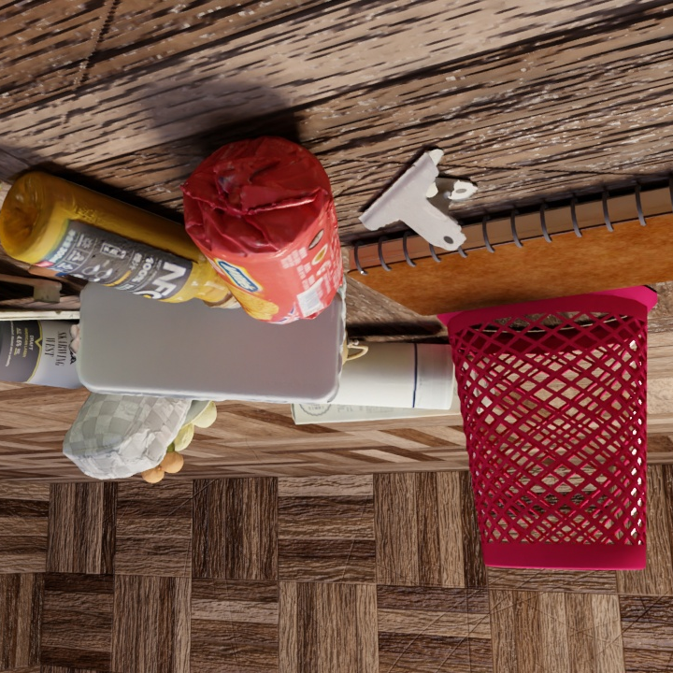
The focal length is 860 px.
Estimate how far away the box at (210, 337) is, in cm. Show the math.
Opposite edges: (79, 337), (342, 351)
Actual size ≈ 20.1 cm
Size in the image = √((342 - 79)² + (351 - 337)²) = 263 px
Depth = focal length × actual size / size in the image = 860 × 20.1 / 263 = 65.7 cm
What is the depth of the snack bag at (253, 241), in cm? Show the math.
Opposite edges: (262, 136), (262, 321)
Actual size ≈ 10.7 cm
Size in the image = 321 - 136 = 185 px
Depth = focal length × actual size / size in the image = 860 × 10.7 / 185 = 49.7 cm
